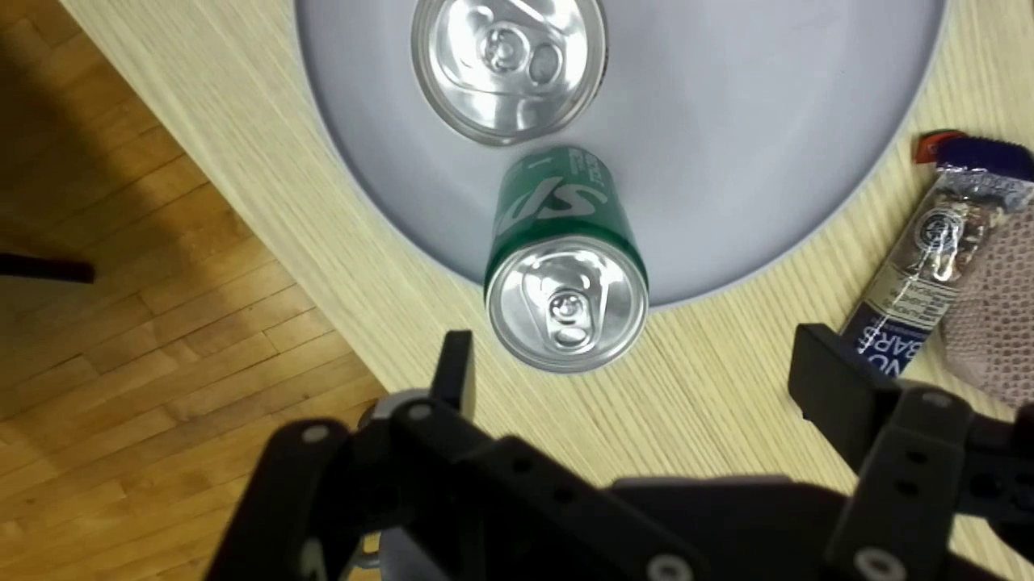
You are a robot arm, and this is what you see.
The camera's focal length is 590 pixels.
To grasp the green can, the gripper must open about 5.2 centimetres.
